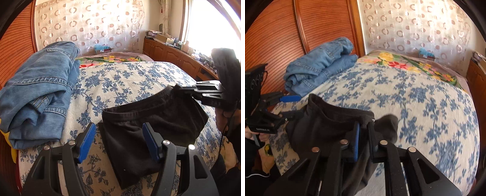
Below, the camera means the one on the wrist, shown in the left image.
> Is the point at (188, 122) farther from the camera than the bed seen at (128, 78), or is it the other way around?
I'd go with the bed seen at (128, 78).
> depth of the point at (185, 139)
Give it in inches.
About 5 inches from the camera.
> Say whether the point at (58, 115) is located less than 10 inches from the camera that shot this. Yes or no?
yes
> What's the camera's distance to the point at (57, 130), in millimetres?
The point at (57, 130) sits about 130 millimetres away.
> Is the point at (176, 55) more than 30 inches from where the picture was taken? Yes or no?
yes
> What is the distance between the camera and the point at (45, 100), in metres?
Close to 0.12 metres.
